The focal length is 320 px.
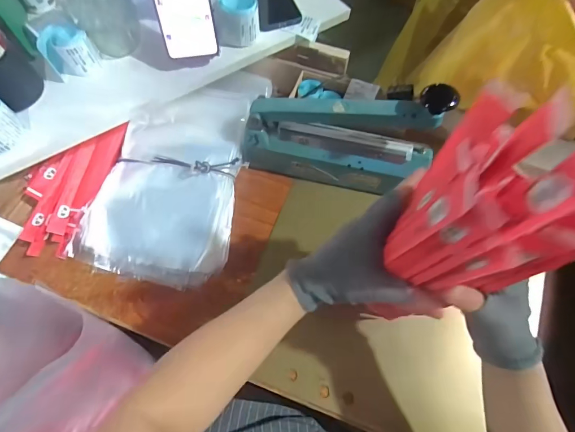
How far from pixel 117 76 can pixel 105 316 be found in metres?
0.375

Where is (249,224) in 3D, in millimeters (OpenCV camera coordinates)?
(-62, 15, 527)

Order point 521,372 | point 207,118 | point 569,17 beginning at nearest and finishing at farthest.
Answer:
point 521,372 < point 569,17 < point 207,118

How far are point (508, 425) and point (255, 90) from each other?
59.6 cm

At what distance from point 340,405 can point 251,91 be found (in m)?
0.539

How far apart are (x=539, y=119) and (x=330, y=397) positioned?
0.404 metres

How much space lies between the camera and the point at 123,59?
51.2 centimetres

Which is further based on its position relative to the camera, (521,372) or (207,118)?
(207,118)

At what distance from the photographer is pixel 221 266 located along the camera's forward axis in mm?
499

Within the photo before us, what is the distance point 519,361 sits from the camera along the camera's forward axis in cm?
27.6

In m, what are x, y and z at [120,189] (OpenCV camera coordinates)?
(-0.259, -0.042, 0.493)

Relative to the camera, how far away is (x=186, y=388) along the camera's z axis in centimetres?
27.9

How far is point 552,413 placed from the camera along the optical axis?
27.8 cm

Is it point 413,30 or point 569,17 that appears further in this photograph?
point 413,30

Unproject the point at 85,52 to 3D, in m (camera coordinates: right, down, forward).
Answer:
(-0.299, -0.241, 0.470)

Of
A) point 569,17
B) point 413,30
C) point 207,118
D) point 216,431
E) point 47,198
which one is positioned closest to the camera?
point 569,17

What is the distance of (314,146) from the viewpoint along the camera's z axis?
51.1 cm

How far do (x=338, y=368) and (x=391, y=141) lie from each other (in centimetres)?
33.6

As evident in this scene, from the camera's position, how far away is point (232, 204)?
51.5 cm

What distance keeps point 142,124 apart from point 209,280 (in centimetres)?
27.8

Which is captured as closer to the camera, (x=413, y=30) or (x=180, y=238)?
(x=180, y=238)

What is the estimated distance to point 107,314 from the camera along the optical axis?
47.0 cm

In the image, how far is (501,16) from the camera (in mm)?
414
